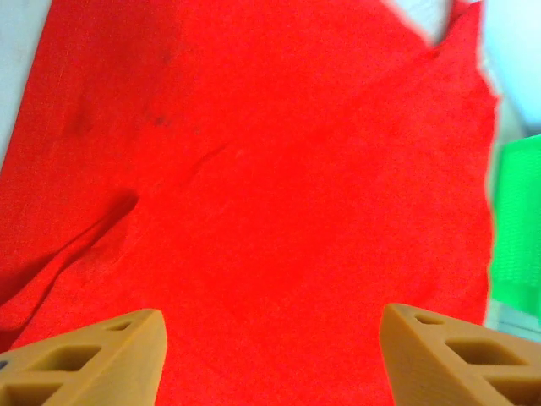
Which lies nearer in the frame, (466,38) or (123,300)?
(123,300)

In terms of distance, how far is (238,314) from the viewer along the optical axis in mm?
242

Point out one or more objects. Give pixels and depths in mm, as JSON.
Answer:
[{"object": "t-shirt", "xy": [254, 169], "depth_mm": 248}]

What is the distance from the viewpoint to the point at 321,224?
0.983 ft

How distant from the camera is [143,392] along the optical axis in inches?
3.14

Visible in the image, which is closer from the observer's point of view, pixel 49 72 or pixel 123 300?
pixel 49 72

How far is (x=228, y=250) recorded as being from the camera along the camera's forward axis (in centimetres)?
23.4

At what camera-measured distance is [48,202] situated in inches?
6.42

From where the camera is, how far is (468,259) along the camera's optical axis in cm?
52.4

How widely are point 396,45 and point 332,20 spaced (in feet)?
0.376

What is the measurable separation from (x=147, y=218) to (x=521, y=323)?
33.50 inches

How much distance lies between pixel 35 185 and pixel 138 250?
6.3 centimetres

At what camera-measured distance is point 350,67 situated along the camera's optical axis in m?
0.319

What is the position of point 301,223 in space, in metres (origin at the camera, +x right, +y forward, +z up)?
(0.029, 0.282, -0.019)

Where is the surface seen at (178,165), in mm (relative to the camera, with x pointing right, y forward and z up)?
(-56, 210, 23)

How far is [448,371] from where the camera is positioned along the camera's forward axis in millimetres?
60

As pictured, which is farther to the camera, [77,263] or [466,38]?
[466,38]

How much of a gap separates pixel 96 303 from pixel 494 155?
71.1 centimetres
